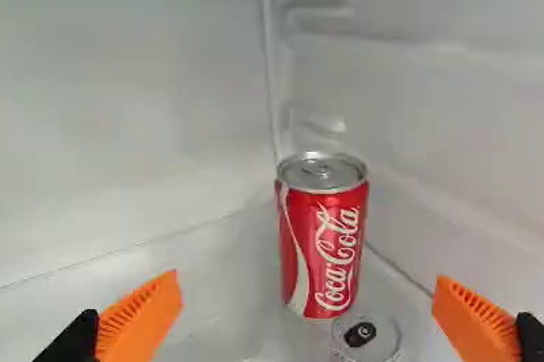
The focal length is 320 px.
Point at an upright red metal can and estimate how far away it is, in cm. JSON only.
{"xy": [323, 243], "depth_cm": 18.8}
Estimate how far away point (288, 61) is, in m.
0.30
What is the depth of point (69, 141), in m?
0.25
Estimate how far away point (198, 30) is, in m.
0.28
